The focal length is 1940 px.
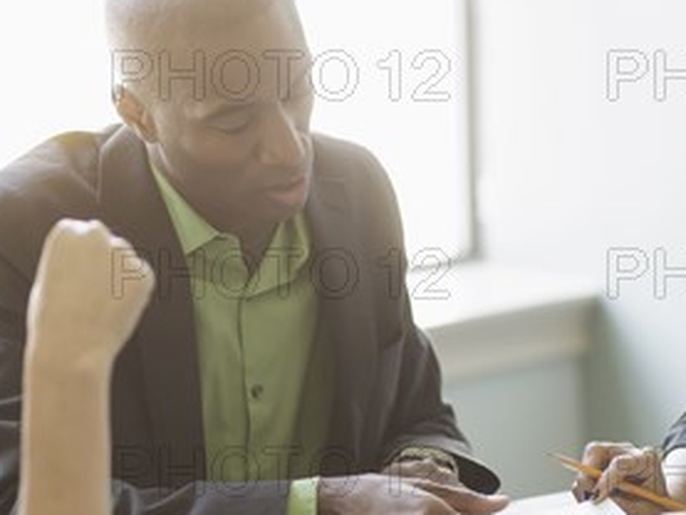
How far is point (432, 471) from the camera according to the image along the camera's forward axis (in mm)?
2083

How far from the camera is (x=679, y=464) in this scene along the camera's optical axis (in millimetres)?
2162

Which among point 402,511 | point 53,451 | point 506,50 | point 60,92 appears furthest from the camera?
point 506,50

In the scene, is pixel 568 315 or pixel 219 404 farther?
pixel 568 315

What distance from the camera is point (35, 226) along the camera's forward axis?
203 cm

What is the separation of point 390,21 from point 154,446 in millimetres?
1628

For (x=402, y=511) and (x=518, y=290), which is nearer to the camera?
(x=402, y=511)

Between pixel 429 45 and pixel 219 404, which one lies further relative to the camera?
pixel 429 45

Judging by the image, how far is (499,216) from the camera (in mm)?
3744

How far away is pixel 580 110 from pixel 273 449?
5.00 ft

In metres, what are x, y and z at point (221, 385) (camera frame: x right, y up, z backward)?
(-0.14, -0.14, -2.16)

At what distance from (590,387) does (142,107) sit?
1.67m

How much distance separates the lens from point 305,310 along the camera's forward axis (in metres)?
2.22

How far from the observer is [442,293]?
3.48 metres

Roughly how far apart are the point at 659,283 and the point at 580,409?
320 millimetres

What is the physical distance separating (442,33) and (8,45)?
946 millimetres

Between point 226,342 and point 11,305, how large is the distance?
0.28 metres

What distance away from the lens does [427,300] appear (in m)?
3.43

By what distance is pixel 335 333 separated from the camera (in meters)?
2.19

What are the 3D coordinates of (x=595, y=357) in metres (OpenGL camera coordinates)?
(0.47, -0.19, -3.59)

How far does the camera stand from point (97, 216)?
6.96 feet

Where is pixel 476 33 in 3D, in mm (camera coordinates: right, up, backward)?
(254, 426, -3702)

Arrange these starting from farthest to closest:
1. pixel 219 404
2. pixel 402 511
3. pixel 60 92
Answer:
pixel 60 92 > pixel 219 404 > pixel 402 511
